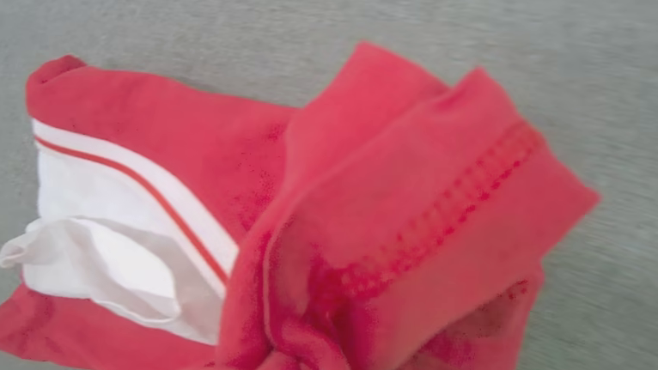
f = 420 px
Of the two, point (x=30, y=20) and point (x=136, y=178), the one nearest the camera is point (x=136, y=178).
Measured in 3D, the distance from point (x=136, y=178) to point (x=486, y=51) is 16 cm.
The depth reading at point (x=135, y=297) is 17 cm.
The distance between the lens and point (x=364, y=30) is 20 cm.
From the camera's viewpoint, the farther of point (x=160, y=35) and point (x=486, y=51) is point (x=160, y=35).
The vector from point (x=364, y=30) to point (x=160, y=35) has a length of 12 cm.
